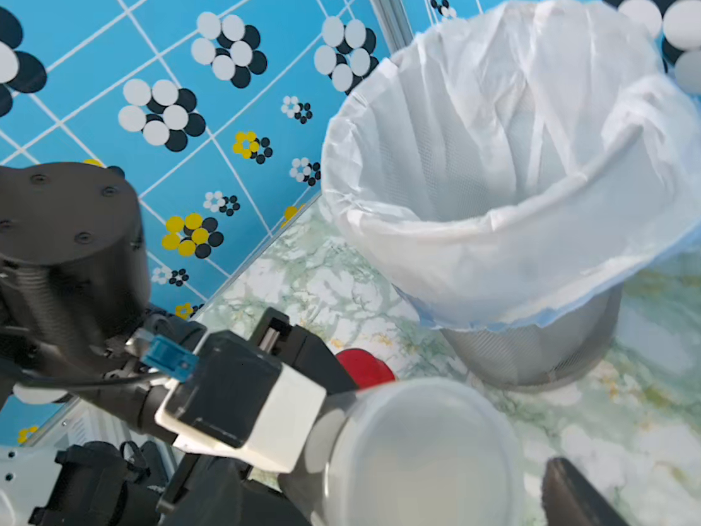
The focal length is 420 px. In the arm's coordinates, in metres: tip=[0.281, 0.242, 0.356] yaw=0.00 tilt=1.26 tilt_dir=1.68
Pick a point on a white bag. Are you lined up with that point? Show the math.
White bag: pixel (522, 161)
Spot straight below the gripper: (407, 506)
Gap right in the image ≈ 0.083 m
Gap up in the image ≈ 0.325 m
Image right, in the arm's axes = (cos(yaw), sin(yaw)) = (cos(0.00), sin(0.00)) = (1.000, 0.000)
Image up, in the arm's axes = (-sin(yaw), cos(yaw)) = (0.000, 1.000)
Move = gap right * image right + gap up * image up = 0.083 * (1.000, 0.000) + 0.325 * (0.000, 1.000) = (0.083, 0.325) m
New position = tip + move = (0.281, 0.242) + (0.083, 0.325) = (0.364, 0.567) m
Distance to move = sqrt(0.083^2 + 0.325^2) = 0.335 m
Lined up (within 0.02 m)? 0.335 >= 0.02, so no
